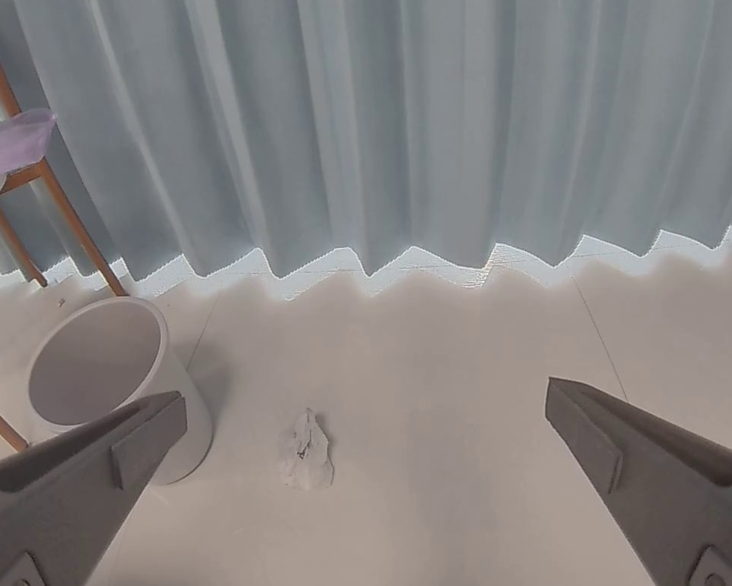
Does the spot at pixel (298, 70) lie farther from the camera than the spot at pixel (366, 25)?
yes
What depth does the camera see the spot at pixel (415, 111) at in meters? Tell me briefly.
0.621 m.
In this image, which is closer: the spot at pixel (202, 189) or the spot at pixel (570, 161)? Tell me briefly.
It's the spot at pixel (570, 161).
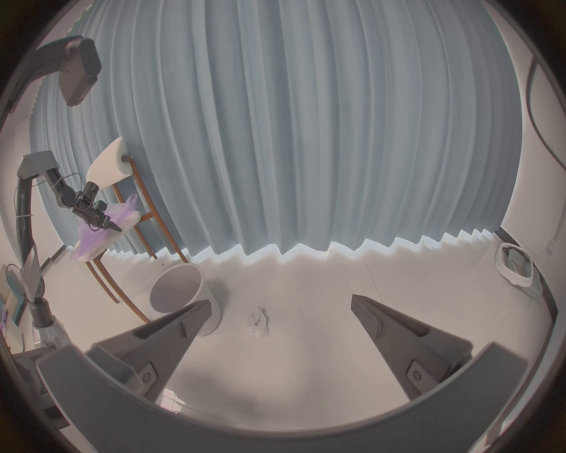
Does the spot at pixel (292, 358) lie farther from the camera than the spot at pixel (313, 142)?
no
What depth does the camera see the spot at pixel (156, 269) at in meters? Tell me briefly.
0.851 m.
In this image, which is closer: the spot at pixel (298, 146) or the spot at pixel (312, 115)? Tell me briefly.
It's the spot at pixel (312, 115).
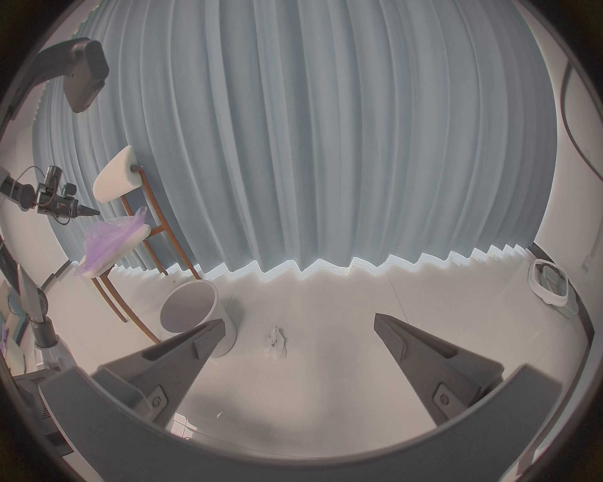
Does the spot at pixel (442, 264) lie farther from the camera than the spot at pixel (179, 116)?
yes
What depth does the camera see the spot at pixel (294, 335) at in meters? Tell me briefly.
0.579 m.
